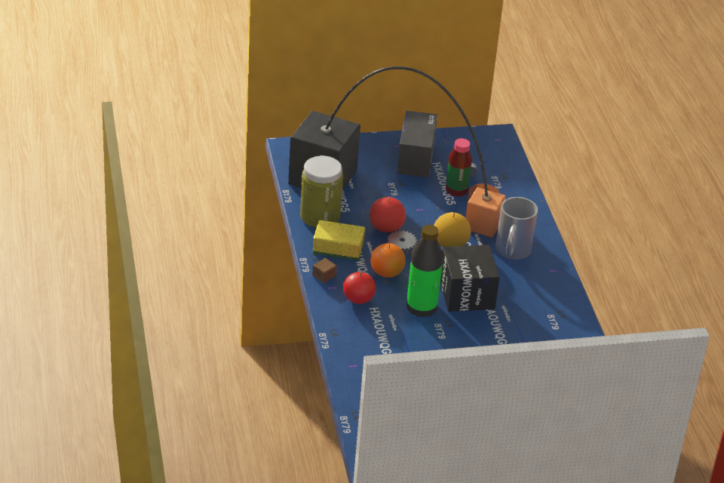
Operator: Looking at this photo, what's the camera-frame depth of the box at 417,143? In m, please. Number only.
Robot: 3.60
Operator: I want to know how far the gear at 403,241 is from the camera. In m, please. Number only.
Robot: 3.45
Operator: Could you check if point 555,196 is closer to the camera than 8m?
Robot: yes
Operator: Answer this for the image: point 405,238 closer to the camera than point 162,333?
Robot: yes
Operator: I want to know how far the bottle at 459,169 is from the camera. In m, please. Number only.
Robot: 3.55
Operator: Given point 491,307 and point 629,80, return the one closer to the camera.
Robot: point 491,307
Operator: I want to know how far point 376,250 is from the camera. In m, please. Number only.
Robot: 3.36
